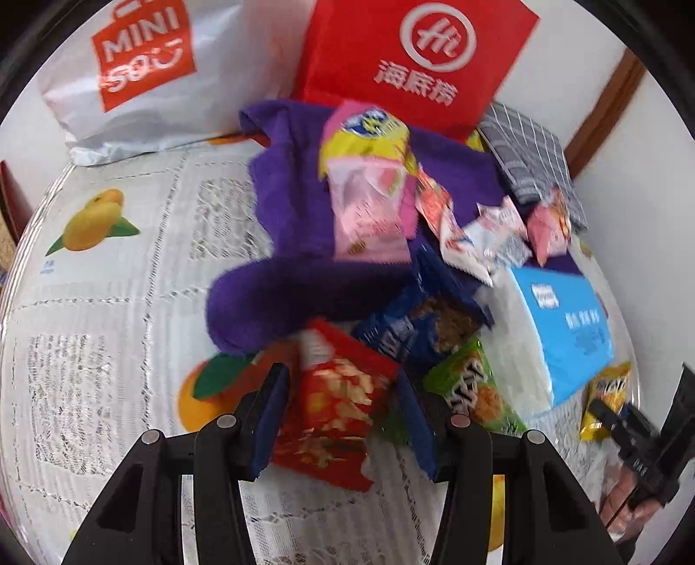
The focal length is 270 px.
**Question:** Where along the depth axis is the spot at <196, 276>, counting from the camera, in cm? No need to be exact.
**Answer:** roughly 14 centimetres

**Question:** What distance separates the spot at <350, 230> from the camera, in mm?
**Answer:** roughly 158 millimetres

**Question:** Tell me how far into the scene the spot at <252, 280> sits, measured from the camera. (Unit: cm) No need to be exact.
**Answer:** roughly 11 centimetres

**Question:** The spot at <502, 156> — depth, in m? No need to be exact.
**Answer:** roughly 0.27 metres

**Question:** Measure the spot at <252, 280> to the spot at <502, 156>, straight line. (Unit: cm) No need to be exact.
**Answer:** roughly 35 centimetres

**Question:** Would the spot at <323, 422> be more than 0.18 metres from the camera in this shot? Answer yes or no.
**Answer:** no

